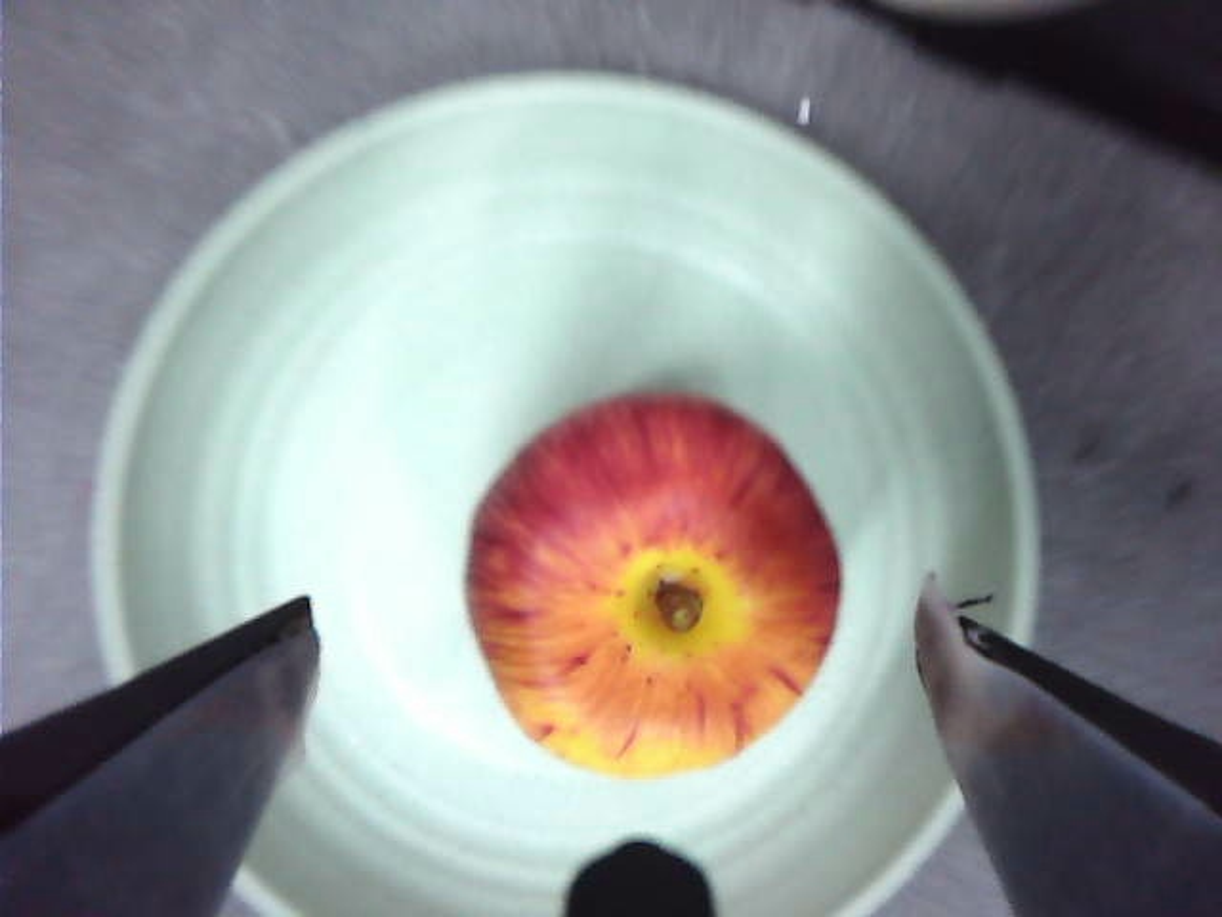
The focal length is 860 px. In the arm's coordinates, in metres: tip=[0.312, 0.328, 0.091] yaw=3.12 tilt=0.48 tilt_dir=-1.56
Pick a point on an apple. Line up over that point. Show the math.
Apple: pixel (657, 583)
Where the gripper would land: (625, 617)
Offset right in the image ~ 0.006 m
Offset up in the image ~ 0.005 m
Image right, in the arm's axes = (cos(yaw), sin(yaw)) = (cos(3.12), sin(3.12)) = (-1.000, 0.022)
Image up, in the arm's axes = (-sin(yaw), cos(yaw)) = (-0.022, -1.000)
Move = offset right * image right + offset up * image up = 0.006 * (-1.000, 0.022) + 0.005 * (-0.022, -1.000) = (-0.006, -0.005) m
Goal = tip + move = (0.312, 0.328) + (-0.006, -0.005) = (0.306, 0.323) m
Length of the move = sqrt((-0.006)**2 + (-0.005)**2) = 0.008 m
Lined up to begin with (within 0.02 m)? 0.008 < 0.02, so yes
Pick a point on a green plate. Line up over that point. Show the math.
Green plate: pixel (382, 344)
Where the gripper would land: (625, 617)
Offset right in the image ~ -0.060 m
Offset up in the image ~ 0.060 m
Image right, in the arm's axes = (cos(yaw), sin(yaw)) = (cos(3.12), sin(3.12)) = (-1.000, 0.022)
Image up, in the arm's axes = (-sin(yaw), cos(yaw)) = (-0.022, -1.000)
Move = offset right * image right + offset up * image up = -0.060 * (-1.000, 0.022) + 0.060 * (-0.022, -1.000) = (0.059, -0.061) m
Goal = tip + move = (0.312, 0.328) + (0.059, -0.061) = (0.371, 0.267) m
Length of the move = sqrt(0.059**2 + (-0.061)**2) = 0.085 m
Lined up to begin with (within 0.02 m)? 0.085 >= 0.02, so no
